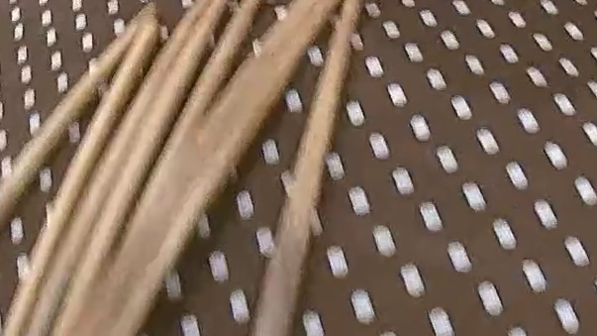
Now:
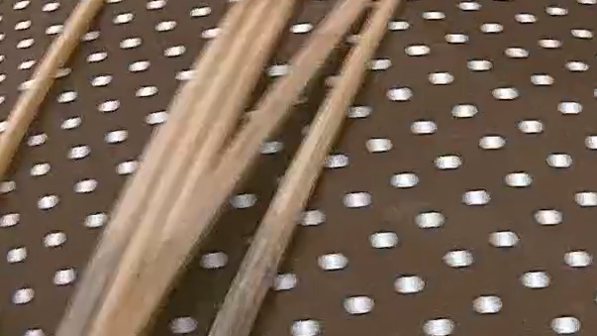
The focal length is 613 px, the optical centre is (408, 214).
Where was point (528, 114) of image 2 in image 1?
[486, 127]
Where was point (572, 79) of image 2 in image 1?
[533, 90]
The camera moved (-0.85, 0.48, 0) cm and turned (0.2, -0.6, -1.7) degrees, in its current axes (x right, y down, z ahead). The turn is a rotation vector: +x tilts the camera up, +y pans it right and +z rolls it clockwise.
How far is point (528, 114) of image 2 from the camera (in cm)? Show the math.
In image 1: (486, 127)
Lens distortion: small
Without the rotation = (486, 127) rotated by (-0.2, 0.6, 1.7) degrees = (495, 132)
Shift in x = 495 - 528 = -33 px
Pixels from centre = 495 - 408 = 87 px
Depth = (focal length * move right - pixels from centre * move ahead) / shift = (613 * (-0.85) - 87 * 0) / (-33) = (-521.05 - 0) / (-33) = -521.05 / (-33) = 15.8 cm
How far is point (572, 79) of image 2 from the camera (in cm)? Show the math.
In image 1: (533, 90)
Lens distortion: too large to triangulate
Depth by eye ≈ 15.9 cm
